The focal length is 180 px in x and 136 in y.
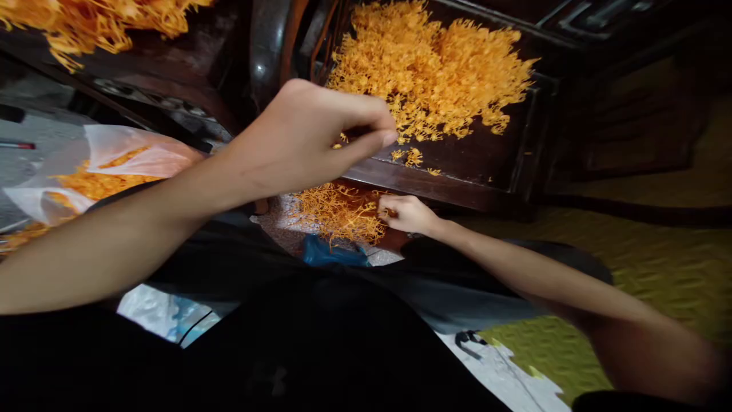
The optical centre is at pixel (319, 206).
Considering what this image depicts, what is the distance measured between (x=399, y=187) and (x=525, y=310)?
344mm

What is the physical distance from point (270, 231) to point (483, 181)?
66.4 cm

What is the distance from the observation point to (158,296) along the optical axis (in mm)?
360

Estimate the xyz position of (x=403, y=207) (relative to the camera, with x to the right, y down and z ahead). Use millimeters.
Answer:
(146, 2, 313)

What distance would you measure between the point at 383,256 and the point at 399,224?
472mm

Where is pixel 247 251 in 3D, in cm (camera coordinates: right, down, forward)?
(-11.6, 9.6, 28.6)

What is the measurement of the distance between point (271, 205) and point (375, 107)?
24.44 inches

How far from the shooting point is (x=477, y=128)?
42.5 cm

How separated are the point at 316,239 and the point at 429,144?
18.97 inches

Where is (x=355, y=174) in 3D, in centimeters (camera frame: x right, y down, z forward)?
(7.6, -9.1, 39.0)

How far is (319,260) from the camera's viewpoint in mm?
530

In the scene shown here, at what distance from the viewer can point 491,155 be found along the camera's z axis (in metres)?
0.428

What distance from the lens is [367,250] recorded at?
2.347ft

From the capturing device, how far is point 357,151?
4.88 inches

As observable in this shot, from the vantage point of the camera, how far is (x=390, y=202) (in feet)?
1.054

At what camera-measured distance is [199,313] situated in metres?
0.396

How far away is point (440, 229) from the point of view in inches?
12.22
